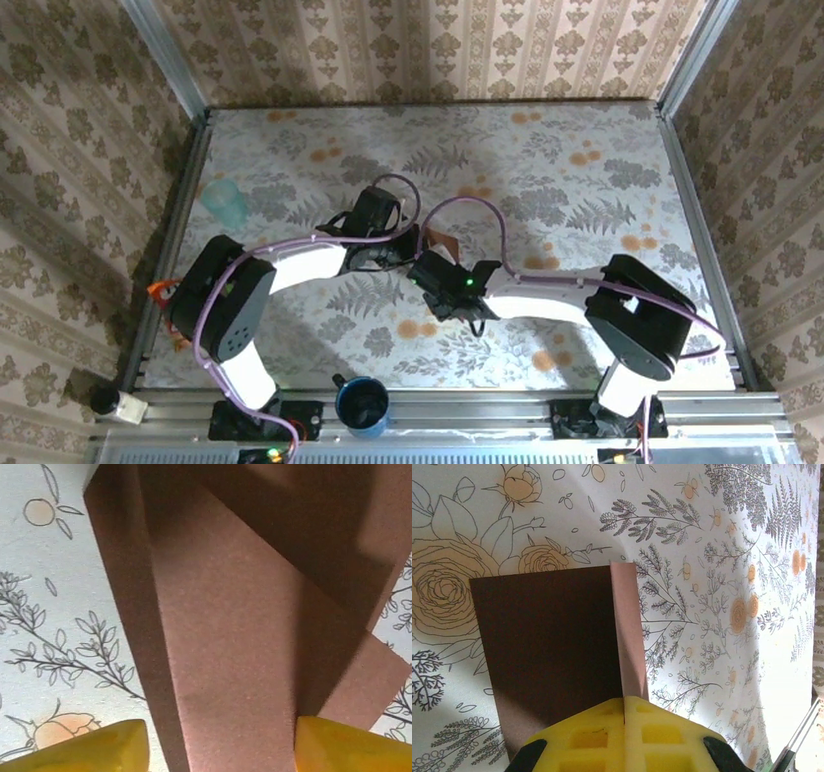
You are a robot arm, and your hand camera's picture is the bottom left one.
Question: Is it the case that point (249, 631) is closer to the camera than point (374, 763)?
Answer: nope

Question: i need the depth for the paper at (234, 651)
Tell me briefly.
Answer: The distance from the camera to the paper at (234, 651) is 4.1 inches.

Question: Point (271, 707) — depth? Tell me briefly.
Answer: The distance from the camera to point (271, 707) is 4.2 inches.

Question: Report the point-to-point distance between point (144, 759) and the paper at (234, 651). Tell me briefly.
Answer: A string stretched from point (144, 759) to the paper at (234, 651) would measure 1.4 inches.

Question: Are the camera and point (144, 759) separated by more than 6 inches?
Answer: nope

